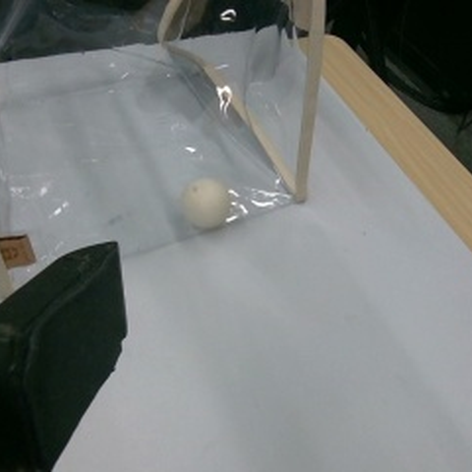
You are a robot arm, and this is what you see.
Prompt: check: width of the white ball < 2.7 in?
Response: Yes.

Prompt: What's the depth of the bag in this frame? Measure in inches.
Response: 16.0

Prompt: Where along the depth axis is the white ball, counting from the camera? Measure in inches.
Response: 13.1

